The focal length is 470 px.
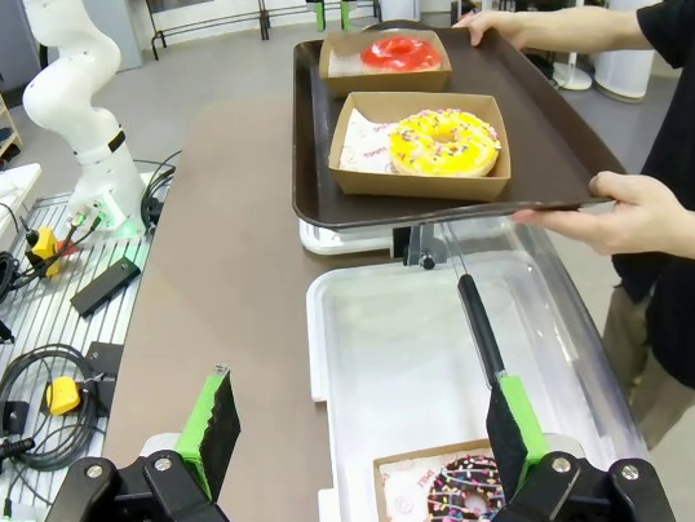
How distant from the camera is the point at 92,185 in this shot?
88.7 cm

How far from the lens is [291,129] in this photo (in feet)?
2.971

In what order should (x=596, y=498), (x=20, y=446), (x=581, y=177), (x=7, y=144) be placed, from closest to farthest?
(x=596, y=498) < (x=581, y=177) < (x=20, y=446) < (x=7, y=144)

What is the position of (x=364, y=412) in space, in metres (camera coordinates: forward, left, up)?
(0.485, -0.019, -0.163)

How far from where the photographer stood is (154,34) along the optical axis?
12.500 ft

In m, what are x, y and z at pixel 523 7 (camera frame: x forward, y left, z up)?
(2.463, -1.093, 1.564)

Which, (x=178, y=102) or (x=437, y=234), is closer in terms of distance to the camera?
(x=437, y=234)

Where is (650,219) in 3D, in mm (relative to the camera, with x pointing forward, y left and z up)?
(328, -248, 34)

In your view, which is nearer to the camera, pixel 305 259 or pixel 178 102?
pixel 305 259

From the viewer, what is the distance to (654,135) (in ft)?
7.995

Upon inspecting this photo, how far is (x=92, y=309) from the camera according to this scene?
80.0cm

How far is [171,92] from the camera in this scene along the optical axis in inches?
122.58

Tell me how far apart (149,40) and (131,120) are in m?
1.517

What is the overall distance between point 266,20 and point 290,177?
3.532 metres

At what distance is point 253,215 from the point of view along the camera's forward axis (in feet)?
2.387

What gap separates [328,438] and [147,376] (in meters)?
0.241

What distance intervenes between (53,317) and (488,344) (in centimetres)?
83.4

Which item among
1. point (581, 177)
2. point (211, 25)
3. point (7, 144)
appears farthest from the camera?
point (211, 25)

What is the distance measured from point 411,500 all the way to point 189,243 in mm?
491

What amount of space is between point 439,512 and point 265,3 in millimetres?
4318

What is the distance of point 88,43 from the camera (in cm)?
71.5

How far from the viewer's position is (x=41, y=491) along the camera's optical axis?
0.556 metres

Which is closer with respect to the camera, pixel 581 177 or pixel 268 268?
pixel 581 177
